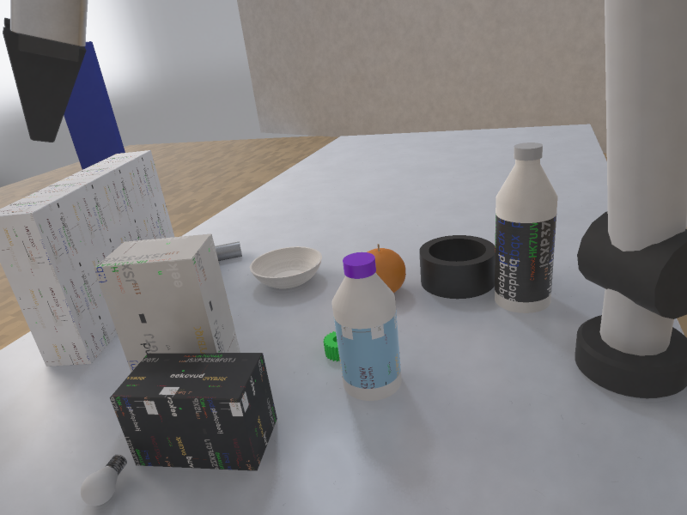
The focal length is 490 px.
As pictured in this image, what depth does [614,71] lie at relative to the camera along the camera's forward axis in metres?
0.360

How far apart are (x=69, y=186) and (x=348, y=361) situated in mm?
421

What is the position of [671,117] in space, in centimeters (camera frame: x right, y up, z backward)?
(23.4, 10.0, -35.2)

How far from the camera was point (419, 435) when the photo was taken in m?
0.436

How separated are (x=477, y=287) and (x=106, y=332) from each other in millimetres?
483

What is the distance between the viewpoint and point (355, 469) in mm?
410

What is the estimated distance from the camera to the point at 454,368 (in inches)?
20.25

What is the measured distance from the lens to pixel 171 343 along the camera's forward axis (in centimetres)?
50.1

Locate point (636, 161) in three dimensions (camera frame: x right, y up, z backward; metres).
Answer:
(0.223, 0.073, -0.375)

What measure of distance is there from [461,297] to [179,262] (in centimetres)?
35.9

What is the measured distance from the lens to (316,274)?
0.759 meters

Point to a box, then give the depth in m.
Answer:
[71, 245], 0.582 m

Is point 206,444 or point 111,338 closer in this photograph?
point 206,444

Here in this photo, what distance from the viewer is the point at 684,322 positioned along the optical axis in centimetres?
154.7

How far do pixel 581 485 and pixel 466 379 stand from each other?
145mm

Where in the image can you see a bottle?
(367,330)

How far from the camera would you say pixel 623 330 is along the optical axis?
0.446 meters

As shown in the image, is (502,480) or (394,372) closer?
(502,480)

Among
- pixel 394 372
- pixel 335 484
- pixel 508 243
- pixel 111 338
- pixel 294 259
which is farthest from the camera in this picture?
pixel 294 259
